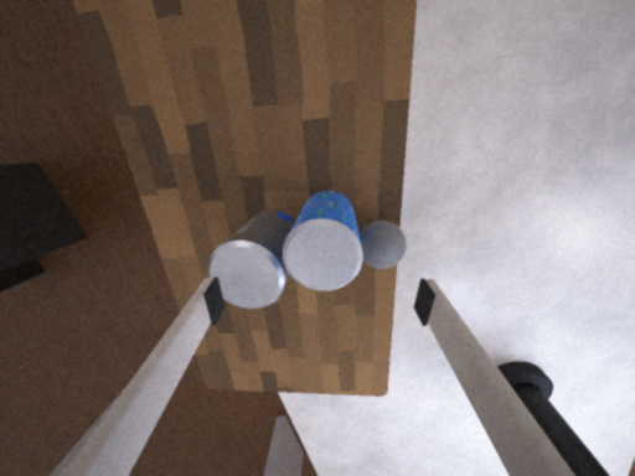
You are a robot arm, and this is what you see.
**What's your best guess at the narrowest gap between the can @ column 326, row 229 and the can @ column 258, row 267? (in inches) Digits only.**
0.3

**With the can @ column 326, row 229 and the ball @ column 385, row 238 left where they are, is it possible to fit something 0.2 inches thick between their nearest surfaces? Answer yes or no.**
Yes

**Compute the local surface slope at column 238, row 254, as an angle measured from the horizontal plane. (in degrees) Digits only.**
0

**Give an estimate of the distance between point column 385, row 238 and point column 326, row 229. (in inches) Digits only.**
3.9

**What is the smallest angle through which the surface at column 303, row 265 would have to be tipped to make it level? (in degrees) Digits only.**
0

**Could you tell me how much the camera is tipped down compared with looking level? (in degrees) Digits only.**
67

